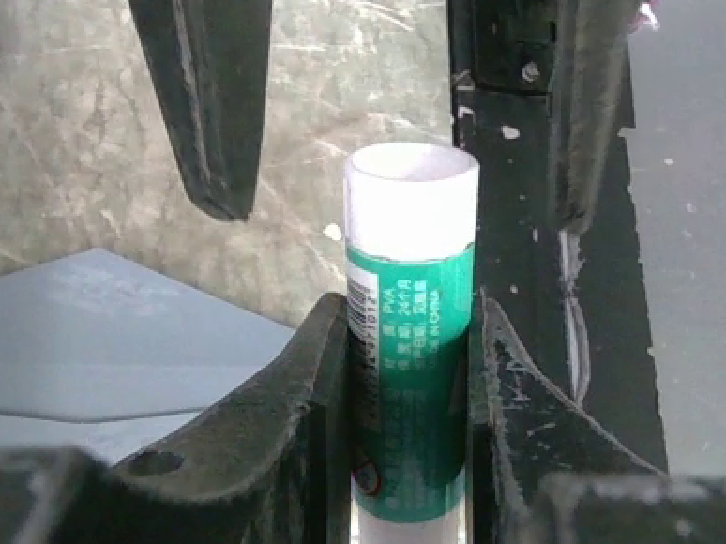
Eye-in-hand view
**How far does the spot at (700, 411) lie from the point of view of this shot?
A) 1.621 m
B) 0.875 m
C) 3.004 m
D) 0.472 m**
D) 0.472 m

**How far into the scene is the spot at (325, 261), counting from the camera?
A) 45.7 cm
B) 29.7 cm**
A) 45.7 cm

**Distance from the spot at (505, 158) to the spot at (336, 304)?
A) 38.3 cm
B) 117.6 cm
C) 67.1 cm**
A) 38.3 cm

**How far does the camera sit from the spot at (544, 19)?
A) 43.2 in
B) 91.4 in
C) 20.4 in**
C) 20.4 in

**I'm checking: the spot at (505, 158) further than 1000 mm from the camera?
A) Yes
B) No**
B) No

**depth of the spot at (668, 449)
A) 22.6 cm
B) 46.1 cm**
B) 46.1 cm

